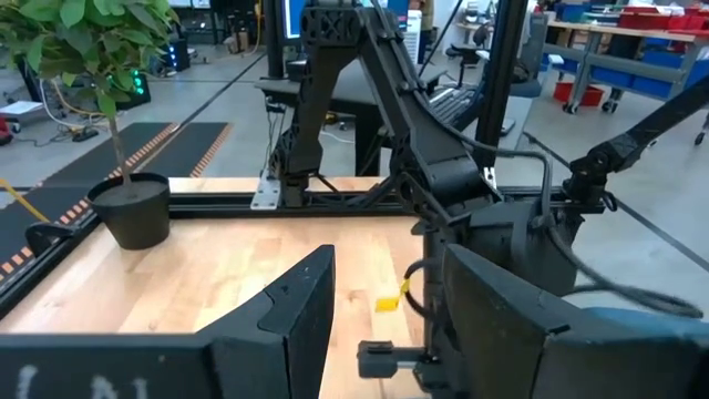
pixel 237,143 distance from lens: 131.1 in.
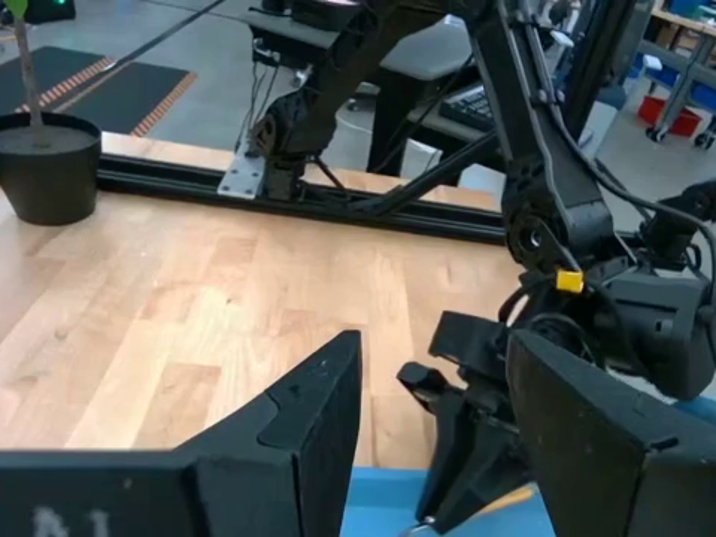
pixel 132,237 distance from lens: 23.5 in.
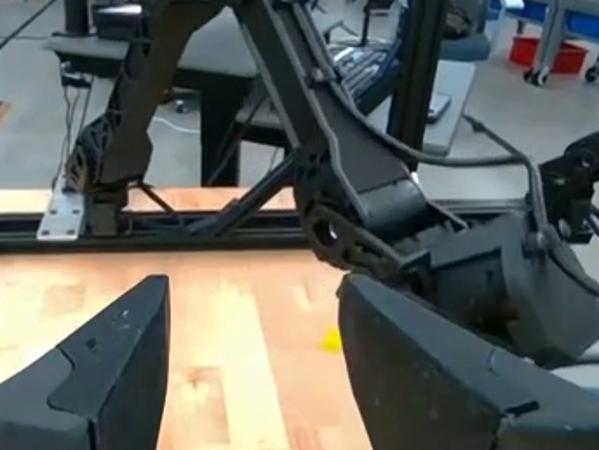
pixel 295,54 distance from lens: 15.0 in.
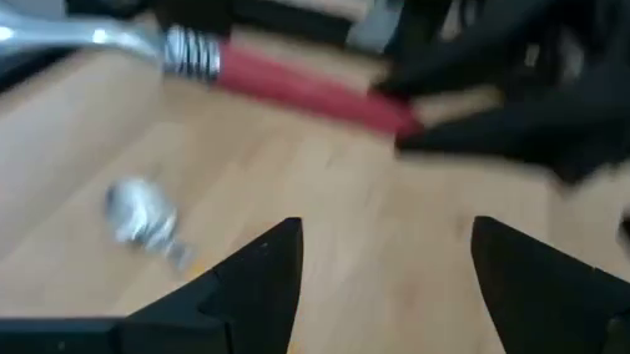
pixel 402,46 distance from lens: 19.4 in.
